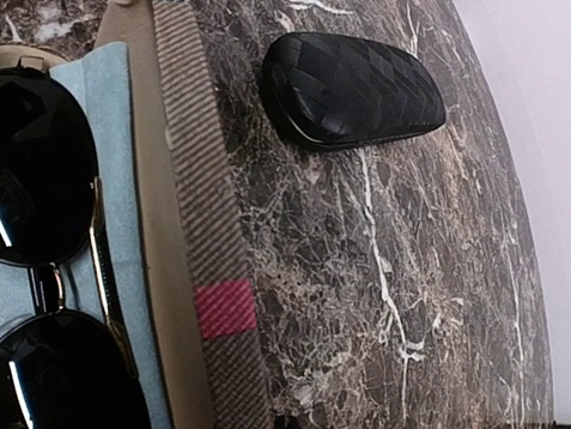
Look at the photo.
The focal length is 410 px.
Taking pixel (90, 179) as the reference, pixel (566, 259) is farther away by 0.392 m.
The real-world distance between pixel (384, 193) and pixel (566, 259) is approximately 0.427 m.
The estimated distance from pixel (79, 189) to pixel (260, 115) is 0.112 m.
Pixel (384, 193) has a depth from the camera of 0.256 m.
Pixel (62, 6) and pixel (90, 179) are 0.088 m apart.
The depth at pixel (79, 189) is 0.101 m.
The distance from the camera to pixel (62, 6) is 0.135 m.
